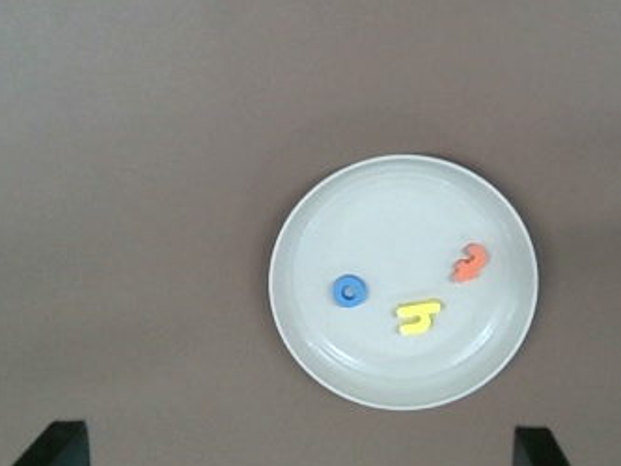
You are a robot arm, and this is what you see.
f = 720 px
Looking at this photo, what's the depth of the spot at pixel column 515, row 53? Somewhere near 50.3 cm.
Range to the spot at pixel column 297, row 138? Close to 53.5 cm.
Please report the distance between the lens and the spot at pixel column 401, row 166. The camera is 52.0 cm from the spot at pixel column 401, row 166.
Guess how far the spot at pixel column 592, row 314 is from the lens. 54.9 cm.
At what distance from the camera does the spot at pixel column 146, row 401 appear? Somewhere near 60.3 cm.
